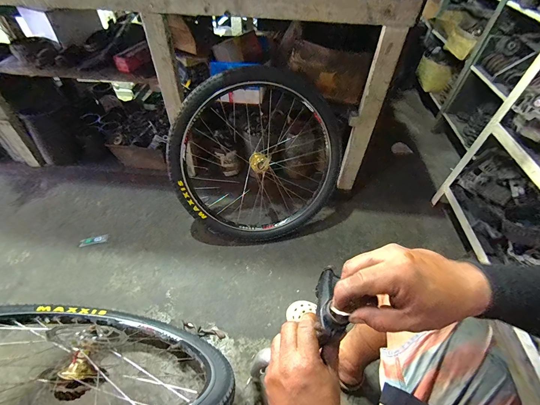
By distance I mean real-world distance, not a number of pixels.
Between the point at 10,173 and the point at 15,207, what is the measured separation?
0.719 feet

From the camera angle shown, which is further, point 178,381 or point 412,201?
point 412,201

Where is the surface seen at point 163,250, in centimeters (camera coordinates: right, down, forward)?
(-43.2, 19.6, 107.7)

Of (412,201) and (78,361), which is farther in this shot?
(412,201)

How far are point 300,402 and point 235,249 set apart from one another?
81.7 centimetres

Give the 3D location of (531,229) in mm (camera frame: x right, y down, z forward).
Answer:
(825, 85, 836)

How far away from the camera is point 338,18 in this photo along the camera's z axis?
76.8 centimetres

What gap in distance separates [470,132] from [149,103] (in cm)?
166.3

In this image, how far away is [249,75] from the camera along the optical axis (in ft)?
2.921

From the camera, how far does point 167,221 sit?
118.6cm

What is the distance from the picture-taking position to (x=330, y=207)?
1236 mm

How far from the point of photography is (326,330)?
311 mm

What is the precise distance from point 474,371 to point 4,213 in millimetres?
1680

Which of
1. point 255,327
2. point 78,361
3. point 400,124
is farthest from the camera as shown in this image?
point 400,124

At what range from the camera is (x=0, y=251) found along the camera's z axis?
105.3 cm

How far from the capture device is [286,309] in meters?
0.939

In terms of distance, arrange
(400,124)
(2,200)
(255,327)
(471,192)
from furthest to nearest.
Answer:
(400,124), (2,200), (471,192), (255,327)

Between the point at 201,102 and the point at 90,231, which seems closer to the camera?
the point at 201,102

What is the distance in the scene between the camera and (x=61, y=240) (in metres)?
1.094

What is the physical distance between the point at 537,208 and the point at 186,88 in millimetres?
1291

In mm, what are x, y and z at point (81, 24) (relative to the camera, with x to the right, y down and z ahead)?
(-852, -805, 1200)

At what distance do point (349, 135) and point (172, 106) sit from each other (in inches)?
27.29

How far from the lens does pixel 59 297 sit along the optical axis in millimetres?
922
